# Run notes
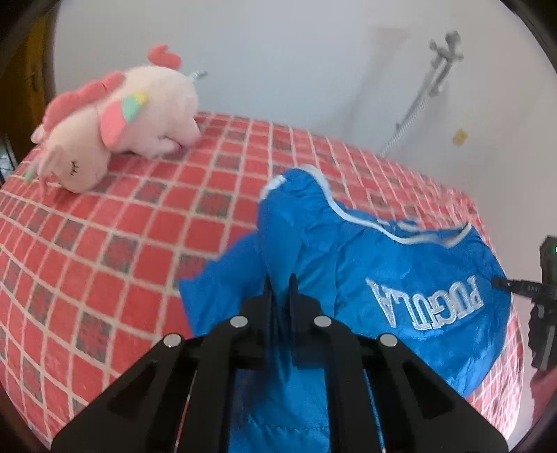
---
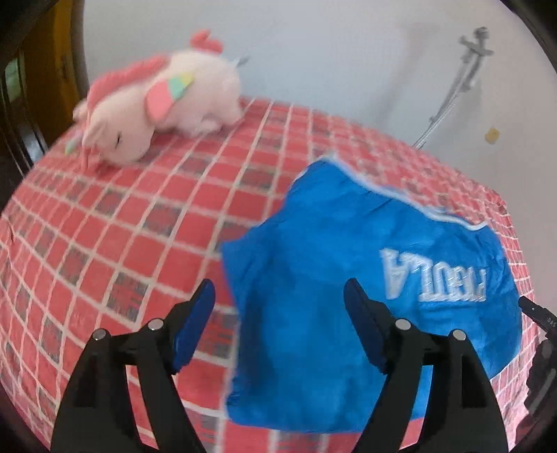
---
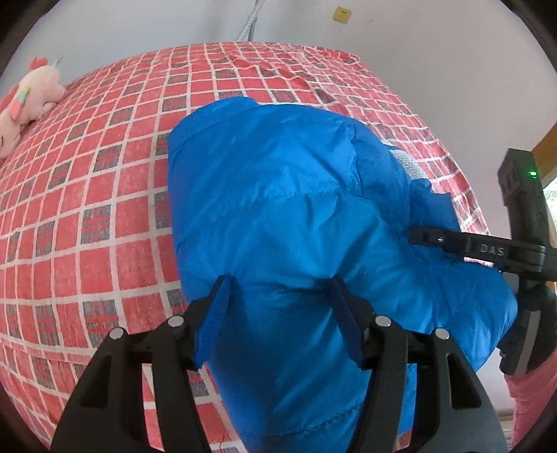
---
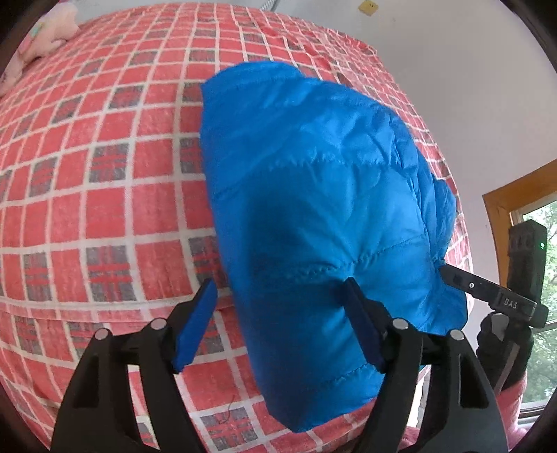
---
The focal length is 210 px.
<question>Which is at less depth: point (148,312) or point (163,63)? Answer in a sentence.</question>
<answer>Point (148,312) is closer.</answer>
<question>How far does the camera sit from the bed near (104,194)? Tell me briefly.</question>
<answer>Estimated at 0.139 m.</answer>
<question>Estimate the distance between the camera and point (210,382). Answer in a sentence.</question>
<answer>The camera is 0.135 m from point (210,382).</answer>
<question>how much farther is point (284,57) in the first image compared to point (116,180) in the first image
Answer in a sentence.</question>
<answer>That's about 0.363 m.</answer>
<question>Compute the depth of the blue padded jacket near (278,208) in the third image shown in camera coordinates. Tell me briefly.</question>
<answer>About 0.127 m from the camera.</answer>
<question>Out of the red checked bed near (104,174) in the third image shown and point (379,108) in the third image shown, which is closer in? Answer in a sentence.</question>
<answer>The red checked bed near (104,174) in the third image shown sits closer.</answer>
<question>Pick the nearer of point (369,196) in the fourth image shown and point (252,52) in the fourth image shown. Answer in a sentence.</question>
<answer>Point (369,196) in the fourth image shown is in front.</answer>
